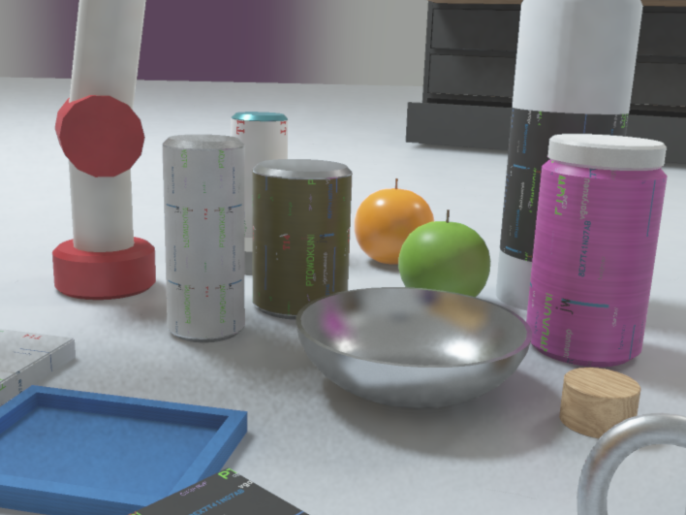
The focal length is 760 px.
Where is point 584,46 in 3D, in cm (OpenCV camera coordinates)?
(17.2, -15.0, 54.0)

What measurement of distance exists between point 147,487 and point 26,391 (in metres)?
0.113

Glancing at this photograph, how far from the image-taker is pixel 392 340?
19.61 inches

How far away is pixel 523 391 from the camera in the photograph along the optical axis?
1.484 ft

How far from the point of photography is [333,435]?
392mm

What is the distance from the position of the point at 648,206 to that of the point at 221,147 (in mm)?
267

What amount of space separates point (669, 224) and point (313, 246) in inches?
23.36

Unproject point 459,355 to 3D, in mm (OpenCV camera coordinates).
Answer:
(74, 62, 481)

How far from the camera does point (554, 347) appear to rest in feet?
1.622

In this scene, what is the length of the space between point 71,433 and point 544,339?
296mm

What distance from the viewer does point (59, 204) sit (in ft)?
3.095

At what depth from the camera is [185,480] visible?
326 mm

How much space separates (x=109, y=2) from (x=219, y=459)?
0.359 m

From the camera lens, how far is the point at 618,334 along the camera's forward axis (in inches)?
18.96

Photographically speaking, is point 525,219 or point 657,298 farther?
point 657,298

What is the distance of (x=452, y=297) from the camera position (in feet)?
1.645

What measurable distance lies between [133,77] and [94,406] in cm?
28.2

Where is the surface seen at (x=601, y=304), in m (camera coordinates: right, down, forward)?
(0.162, 0.029, 0.475)

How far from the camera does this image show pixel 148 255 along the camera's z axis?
1.993 ft

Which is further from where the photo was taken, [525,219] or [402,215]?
[402,215]
